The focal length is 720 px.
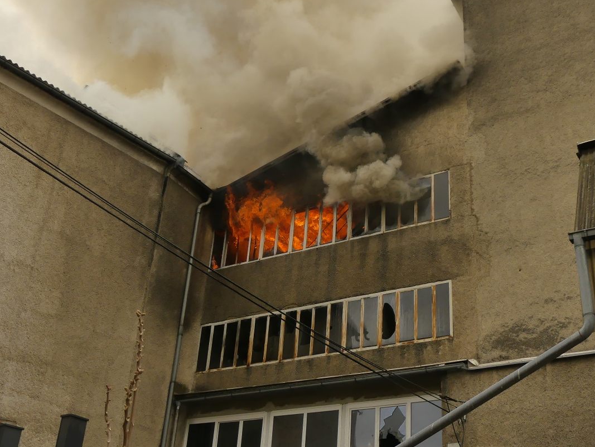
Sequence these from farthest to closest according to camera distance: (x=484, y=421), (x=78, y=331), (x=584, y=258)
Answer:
(x=78, y=331), (x=484, y=421), (x=584, y=258)

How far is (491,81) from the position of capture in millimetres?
15491

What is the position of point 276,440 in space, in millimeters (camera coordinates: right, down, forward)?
(-425, 4456, 14829)

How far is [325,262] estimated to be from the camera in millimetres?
16118

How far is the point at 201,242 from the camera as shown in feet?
60.7

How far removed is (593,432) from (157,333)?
9431 millimetres

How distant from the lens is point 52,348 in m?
14.1

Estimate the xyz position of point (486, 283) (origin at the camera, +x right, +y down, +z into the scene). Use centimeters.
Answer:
(357, 113, 1361)

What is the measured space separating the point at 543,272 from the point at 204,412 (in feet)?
26.3

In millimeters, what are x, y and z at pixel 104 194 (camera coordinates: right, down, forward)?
(-4261, -640, 15852)

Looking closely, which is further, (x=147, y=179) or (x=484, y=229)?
(x=147, y=179)

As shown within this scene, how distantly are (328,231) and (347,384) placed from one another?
12.8 ft

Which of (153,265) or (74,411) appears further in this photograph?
(153,265)

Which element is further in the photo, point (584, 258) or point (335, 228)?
point (335, 228)

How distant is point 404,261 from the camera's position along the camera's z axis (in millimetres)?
14878

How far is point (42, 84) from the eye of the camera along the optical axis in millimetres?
14953

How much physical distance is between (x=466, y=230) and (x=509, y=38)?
4545 mm

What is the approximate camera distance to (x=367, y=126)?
1689 cm

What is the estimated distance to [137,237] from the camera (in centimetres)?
1648

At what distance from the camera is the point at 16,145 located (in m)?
14.4

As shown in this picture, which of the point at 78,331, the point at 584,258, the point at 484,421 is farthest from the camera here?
the point at 78,331

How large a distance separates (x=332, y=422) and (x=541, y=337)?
4.39 m

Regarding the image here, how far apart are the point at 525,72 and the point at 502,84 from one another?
50 centimetres
